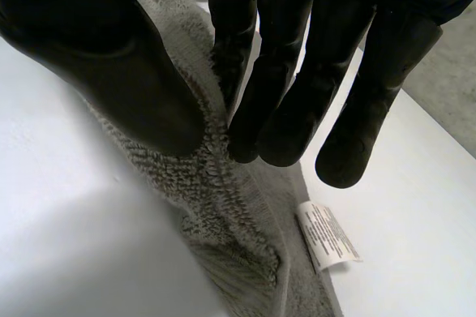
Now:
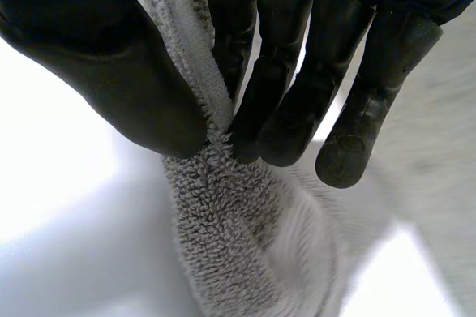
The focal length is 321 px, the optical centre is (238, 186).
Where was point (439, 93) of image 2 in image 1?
[468, 21]
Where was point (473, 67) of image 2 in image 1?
out of view
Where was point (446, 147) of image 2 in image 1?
out of view
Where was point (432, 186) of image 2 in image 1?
out of view
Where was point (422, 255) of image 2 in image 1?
out of view
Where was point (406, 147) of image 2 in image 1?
[446, 83]
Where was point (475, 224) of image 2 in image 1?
out of view
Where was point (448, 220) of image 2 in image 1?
out of view
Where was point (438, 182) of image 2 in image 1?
out of view
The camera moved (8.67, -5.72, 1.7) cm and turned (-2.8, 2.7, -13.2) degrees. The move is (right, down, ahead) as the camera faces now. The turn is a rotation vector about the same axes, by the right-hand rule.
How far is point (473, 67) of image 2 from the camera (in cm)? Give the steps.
Match in image 1: out of view, so can't triangulate
Depth by eye ≈ 48.8 cm
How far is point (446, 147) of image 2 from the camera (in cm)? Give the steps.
Match in image 1: out of view, so can't triangulate
Depth by eye ≈ 52.7 cm
